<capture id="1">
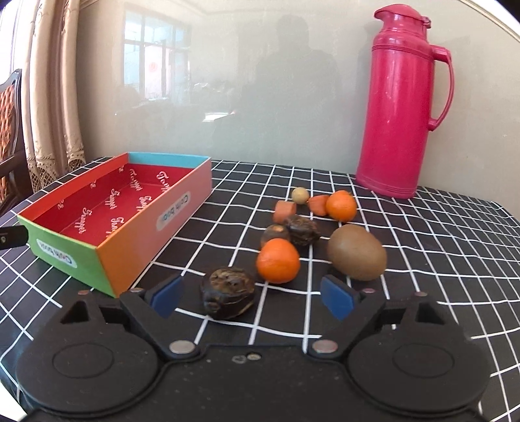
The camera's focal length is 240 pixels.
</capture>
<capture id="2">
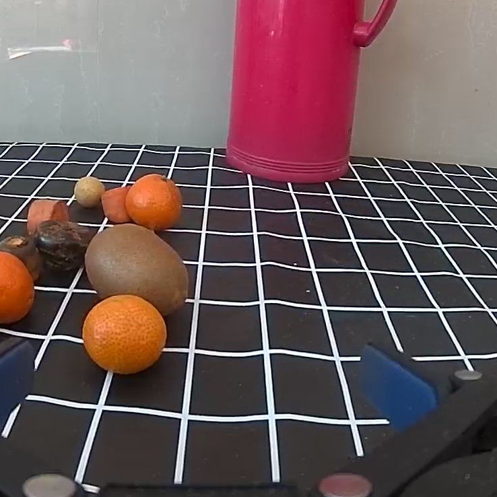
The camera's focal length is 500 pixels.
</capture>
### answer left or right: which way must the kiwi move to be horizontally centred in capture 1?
Left

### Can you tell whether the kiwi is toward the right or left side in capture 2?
Left

